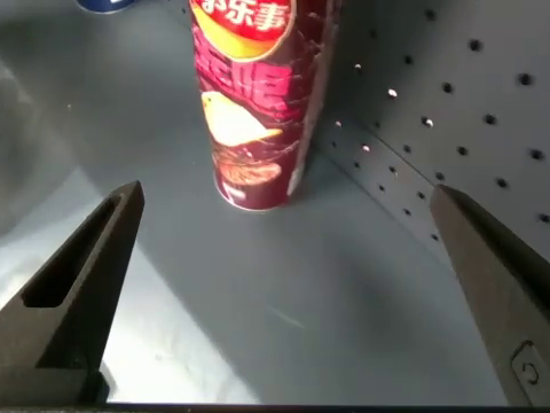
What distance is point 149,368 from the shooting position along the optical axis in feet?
0.783

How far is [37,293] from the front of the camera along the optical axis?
7.6 centimetres

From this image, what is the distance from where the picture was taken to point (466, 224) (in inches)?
4.02

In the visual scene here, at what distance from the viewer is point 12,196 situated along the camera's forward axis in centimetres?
27.8

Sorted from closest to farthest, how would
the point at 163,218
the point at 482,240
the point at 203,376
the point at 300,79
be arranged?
the point at 482,240 < the point at 300,79 < the point at 203,376 < the point at 163,218

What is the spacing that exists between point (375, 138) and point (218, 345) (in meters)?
0.174

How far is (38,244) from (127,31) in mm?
226

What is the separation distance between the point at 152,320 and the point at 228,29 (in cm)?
19.1

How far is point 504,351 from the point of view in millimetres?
86

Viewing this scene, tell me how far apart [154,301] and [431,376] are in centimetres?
19.2

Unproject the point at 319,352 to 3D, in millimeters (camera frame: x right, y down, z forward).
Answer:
(29, 98, 250)

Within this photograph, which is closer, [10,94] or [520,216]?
[520,216]

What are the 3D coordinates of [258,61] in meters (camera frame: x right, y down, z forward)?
(-0.007, -0.062, 0.160)

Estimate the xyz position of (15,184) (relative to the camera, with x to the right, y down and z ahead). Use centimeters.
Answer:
(-20.3, -1.7, 28.3)

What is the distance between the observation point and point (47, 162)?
29.3 centimetres

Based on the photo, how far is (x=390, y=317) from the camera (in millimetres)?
261

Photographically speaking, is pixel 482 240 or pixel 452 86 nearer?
pixel 482 240

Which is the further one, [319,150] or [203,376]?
[319,150]

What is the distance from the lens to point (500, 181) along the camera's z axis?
7.86 inches

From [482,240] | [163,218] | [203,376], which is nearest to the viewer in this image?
[482,240]

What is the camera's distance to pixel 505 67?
16.2cm

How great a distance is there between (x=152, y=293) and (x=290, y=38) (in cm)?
19.1

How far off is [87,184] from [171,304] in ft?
0.386
